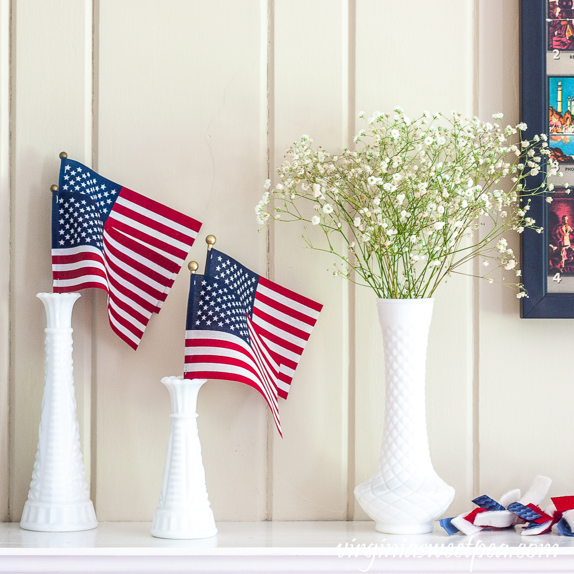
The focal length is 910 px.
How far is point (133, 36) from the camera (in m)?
0.936
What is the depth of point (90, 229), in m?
0.899
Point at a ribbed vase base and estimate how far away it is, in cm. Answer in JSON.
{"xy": [58, 516], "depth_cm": 87.2}
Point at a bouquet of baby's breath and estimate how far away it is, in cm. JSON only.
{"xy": [414, 199], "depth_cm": 85.4}
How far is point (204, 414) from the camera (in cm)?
93.1
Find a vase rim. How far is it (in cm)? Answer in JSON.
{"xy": [404, 299], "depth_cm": 86.3}
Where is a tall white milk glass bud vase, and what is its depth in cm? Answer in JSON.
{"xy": [404, 429], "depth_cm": 86.8}
